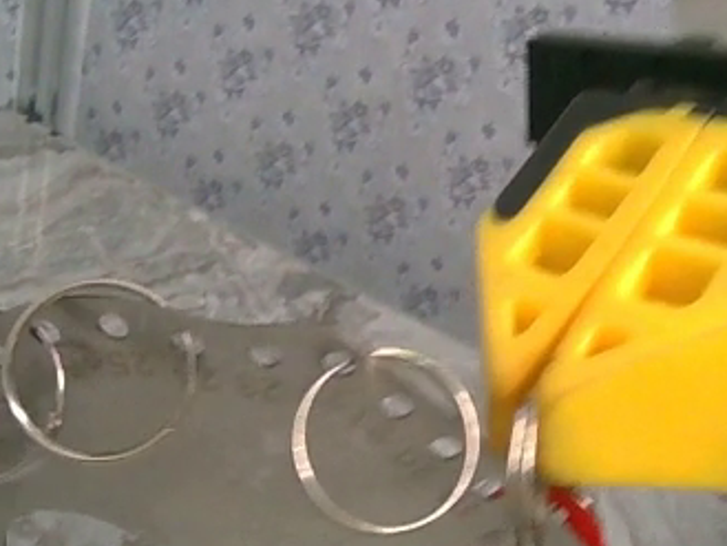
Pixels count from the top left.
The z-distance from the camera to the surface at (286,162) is 803 millimetres.
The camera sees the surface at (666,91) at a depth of 158 millimetres.
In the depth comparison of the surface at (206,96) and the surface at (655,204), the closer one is the surface at (655,204).
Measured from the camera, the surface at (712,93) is 156 millimetres away.
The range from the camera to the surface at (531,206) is 140 millimetres.
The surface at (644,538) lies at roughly 557 millimetres from the camera.
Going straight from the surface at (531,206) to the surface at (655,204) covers 20 millimetres.
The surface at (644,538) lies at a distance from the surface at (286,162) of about 450 millimetres.
